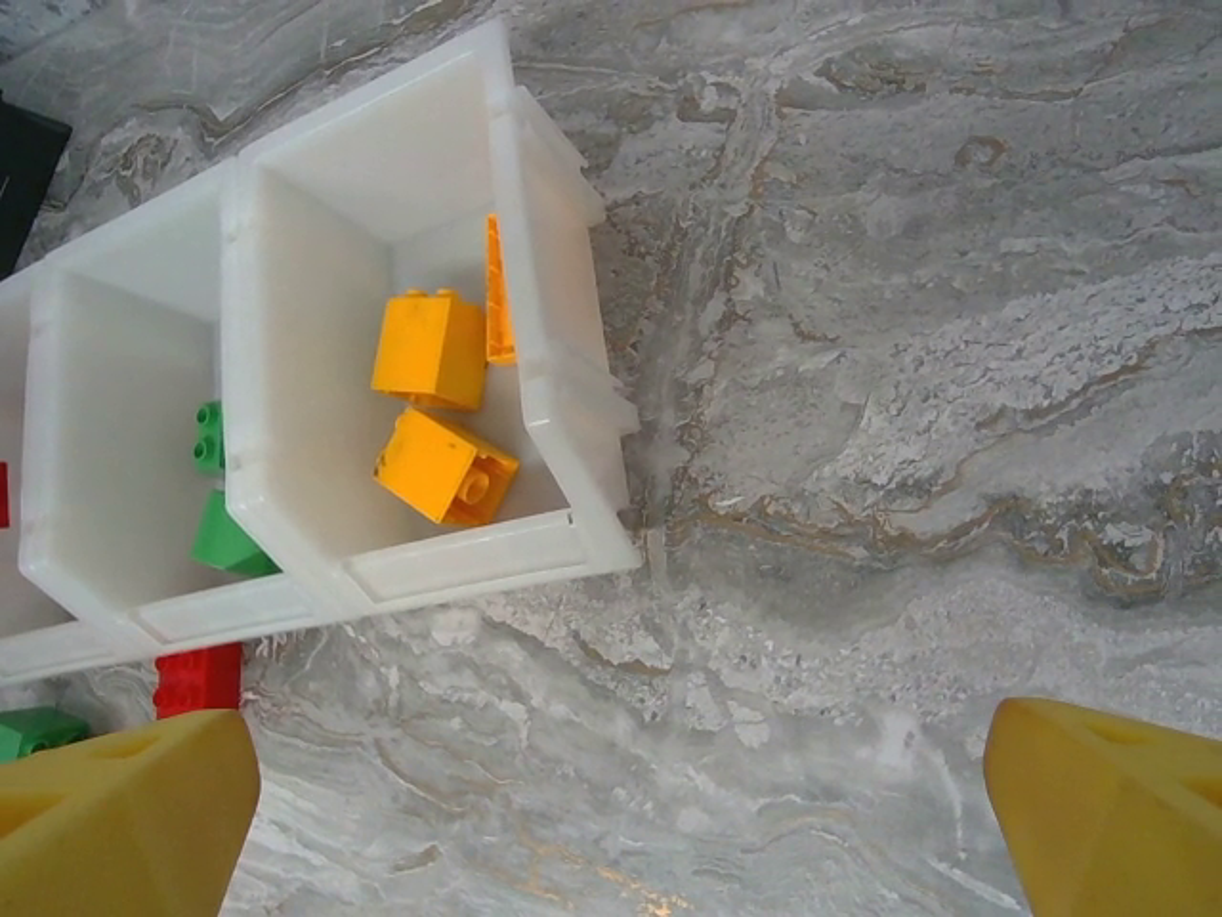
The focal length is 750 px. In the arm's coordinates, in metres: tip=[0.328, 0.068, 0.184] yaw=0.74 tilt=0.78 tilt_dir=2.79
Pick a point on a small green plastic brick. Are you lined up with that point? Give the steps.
Small green plastic brick: pixel (31, 730)
Going straight down, the gripper lands at: (834, 673)
Error right in the image ≈ -0.384 m
Error up in the image ≈ -0.027 m
Image right, in the arm's axes = (cos(yaw), sin(yaw)) = (cos(0.74), sin(0.74)) = (0.738, 0.674)
Image up, in the arm's axes = (-sin(yaw), cos(yaw)) = (-0.674, 0.738)
Move = error right · image right + error up · image up = -0.384 · (0.738, 0.674) + (-0.027) · (-0.674, 0.738) = (-0.265, -0.279) m
Target = tip + move = (0.328, 0.068) + (-0.265, -0.279) = (0.063, -0.211) m
Distance to move = √((-0.265)² + (-0.279)²) = 0.385 m
Lined up (within 0.02 m)? 0.385 ≥ 0.02, so no
